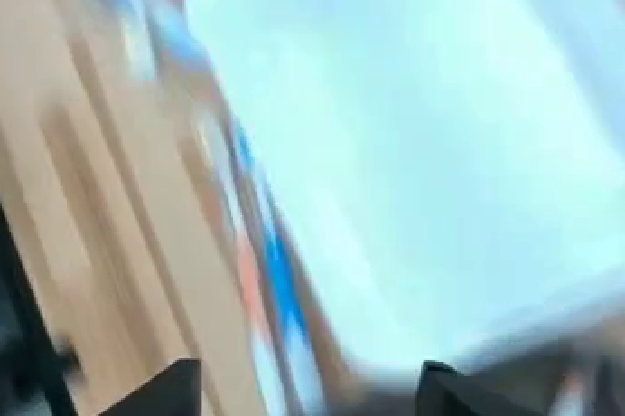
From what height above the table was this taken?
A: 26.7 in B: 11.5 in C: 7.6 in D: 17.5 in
B
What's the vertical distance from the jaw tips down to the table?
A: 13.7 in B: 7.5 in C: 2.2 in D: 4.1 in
B
